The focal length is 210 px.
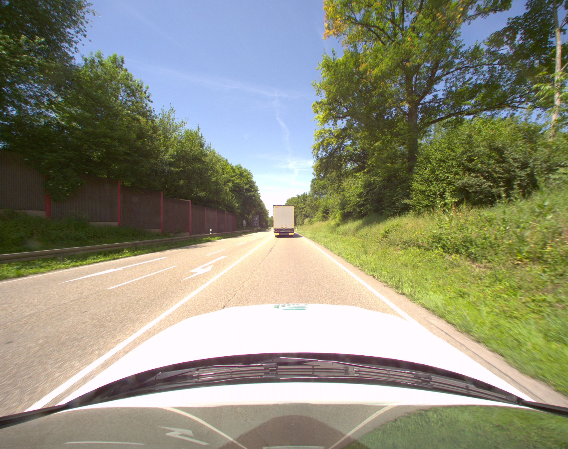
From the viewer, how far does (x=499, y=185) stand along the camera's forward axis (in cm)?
727

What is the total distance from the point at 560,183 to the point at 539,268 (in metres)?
3.53

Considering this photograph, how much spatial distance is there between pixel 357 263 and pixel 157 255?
10566mm

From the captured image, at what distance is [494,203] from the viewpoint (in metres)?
7.37

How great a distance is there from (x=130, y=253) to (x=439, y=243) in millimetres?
14885

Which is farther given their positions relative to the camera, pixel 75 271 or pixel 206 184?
pixel 206 184

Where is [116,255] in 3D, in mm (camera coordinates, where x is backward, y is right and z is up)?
(-11368, -9186, -1720)

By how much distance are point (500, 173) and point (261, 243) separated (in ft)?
48.4

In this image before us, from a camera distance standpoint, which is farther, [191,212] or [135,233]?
[191,212]

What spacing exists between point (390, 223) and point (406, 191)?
271cm

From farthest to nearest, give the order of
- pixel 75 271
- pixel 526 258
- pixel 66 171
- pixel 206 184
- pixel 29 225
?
1. pixel 206 184
2. pixel 66 171
3. pixel 29 225
4. pixel 75 271
5. pixel 526 258

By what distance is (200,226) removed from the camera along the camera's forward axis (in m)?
26.4

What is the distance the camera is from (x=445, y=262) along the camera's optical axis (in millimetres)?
6047

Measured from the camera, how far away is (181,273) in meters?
6.87

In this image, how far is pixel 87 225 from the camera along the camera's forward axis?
13.2 m

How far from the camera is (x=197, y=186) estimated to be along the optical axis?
2773 centimetres

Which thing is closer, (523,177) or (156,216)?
(523,177)

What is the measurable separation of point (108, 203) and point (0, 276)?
10059 mm

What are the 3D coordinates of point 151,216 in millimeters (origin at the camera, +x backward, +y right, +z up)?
(-19037, -12181, 568)

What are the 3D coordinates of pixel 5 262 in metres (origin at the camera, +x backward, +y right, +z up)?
(-7.23, -9.60, -1.31)

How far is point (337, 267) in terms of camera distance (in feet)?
24.3

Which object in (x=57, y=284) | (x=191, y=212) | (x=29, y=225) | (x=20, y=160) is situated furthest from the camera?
(x=191, y=212)

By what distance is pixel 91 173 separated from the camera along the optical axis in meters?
13.6
